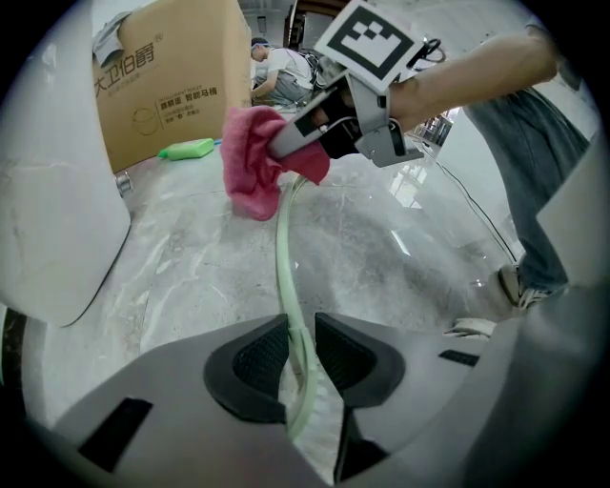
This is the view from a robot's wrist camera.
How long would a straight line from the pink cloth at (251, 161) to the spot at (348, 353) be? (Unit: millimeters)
The distance is about 204 millimeters.

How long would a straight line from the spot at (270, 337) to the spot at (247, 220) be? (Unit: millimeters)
The distance is about 161 millimeters.

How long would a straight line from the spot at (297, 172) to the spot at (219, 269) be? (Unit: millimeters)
The distance is about 160 millimeters.

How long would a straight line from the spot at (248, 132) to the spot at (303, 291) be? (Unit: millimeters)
The distance is about 186 millimeters.

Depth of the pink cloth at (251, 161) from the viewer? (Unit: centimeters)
15.5 centimeters or so.

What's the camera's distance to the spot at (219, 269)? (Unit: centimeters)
Somewhere near 15.1 centimeters.

